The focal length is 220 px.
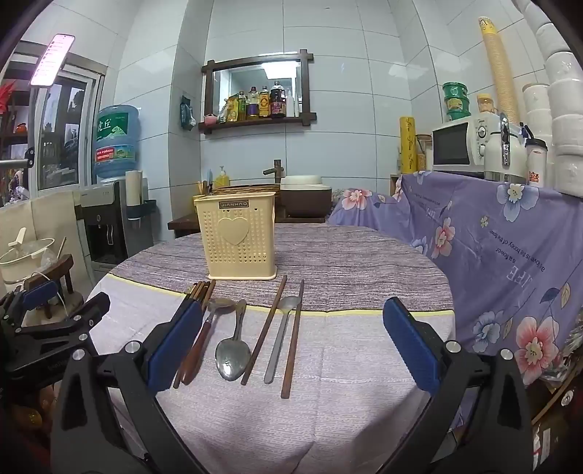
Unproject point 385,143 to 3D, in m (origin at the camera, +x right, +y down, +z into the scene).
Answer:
(0.627, -0.613, 1.325)

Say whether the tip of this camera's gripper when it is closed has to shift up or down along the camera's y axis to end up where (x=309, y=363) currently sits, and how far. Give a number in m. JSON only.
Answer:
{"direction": "down", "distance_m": 0.097}

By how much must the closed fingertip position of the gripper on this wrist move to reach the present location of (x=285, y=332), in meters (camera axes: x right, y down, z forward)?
(-0.010, 0.085, 0.133)

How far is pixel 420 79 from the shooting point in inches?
40.15

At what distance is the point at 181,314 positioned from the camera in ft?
0.27

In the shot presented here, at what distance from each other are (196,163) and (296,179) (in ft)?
2.61

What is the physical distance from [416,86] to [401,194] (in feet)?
2.66

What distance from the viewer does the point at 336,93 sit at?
125.4 cm

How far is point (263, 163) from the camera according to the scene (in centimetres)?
139.7

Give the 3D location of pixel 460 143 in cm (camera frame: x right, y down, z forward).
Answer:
(73.3, -40.1, 70.9)

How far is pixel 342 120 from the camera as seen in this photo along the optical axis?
4.276 ft

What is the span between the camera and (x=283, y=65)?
1.21 metres

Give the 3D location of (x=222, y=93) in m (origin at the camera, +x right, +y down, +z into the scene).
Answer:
(-0.491, -0.990, 1.288)

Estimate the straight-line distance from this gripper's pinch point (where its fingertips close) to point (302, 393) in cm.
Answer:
11.5

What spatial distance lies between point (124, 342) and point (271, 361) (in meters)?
0.20

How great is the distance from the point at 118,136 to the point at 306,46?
1.33 m

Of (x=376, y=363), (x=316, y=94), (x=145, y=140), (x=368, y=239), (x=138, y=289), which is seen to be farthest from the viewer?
(x=316, y=94)

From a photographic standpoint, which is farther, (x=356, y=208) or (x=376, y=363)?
(x=356, y=208)

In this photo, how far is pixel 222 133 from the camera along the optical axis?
1.35m

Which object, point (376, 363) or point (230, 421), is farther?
point (376, 363)

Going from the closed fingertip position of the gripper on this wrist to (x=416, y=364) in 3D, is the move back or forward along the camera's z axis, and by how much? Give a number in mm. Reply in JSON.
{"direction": "back", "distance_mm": 63}

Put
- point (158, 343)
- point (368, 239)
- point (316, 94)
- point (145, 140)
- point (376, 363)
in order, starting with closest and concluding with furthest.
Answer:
1. point (158, 343)
2. point (376, 363)
3. point (368, 239)
4. point (145, 140)
5. point (316, 94)

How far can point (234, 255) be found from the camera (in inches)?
15.64

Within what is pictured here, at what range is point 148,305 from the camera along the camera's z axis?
0.31 m

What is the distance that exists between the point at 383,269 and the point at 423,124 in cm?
124.2

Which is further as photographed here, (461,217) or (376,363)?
(461,217)

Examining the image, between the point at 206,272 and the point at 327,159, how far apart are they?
45.82 inches
